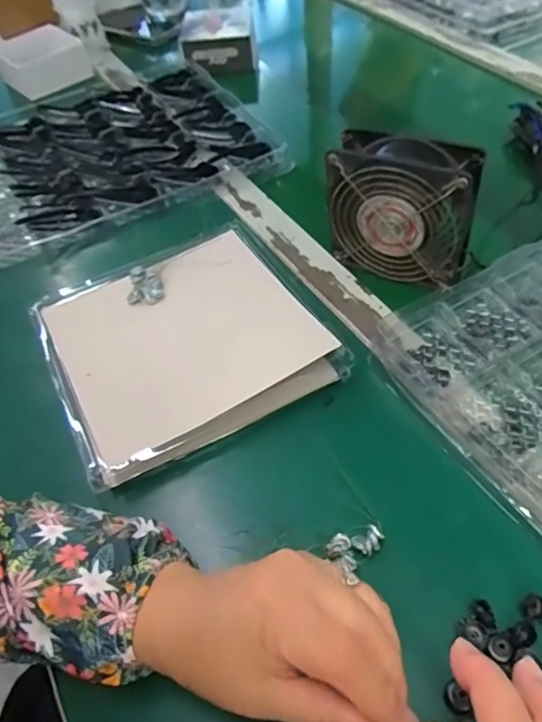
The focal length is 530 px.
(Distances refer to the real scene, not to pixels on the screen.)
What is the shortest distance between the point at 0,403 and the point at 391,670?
551 millimetres

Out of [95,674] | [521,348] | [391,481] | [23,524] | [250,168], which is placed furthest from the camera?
[250,168]

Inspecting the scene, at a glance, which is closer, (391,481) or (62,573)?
(62,573)

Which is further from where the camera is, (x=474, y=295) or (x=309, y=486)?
(x=474, y=295)

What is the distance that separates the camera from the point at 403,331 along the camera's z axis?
41.7cm

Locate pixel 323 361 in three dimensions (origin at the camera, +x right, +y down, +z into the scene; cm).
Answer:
(4.0, 0.1, 40.1)

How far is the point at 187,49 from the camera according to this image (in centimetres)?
82.2

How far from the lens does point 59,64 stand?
82.6 centimetres

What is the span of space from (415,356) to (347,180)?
16.1 centimetres

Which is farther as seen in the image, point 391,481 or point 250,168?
point 250,168

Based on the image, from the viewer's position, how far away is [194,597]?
240 millimetres

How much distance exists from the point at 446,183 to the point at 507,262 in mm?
98

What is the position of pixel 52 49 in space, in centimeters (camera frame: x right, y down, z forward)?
(-31.6, -45.0, 82.2)

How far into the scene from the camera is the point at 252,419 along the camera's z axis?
39.2 cm

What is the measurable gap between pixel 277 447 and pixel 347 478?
2.26 inches

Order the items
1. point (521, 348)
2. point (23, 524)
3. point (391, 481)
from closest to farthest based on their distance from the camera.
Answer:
1. point (23, 524)
2. point (391, 481)
3. point (521, 348)

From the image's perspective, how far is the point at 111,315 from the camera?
0.47 metres

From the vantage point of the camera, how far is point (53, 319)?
1.562 feet

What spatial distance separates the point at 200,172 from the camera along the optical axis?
62.4 cm

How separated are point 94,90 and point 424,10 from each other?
551 mm

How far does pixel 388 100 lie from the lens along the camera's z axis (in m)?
1.62

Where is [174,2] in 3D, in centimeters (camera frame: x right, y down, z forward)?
(-18.0, -67.4, 106.3)

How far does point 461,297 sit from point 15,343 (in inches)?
17.80
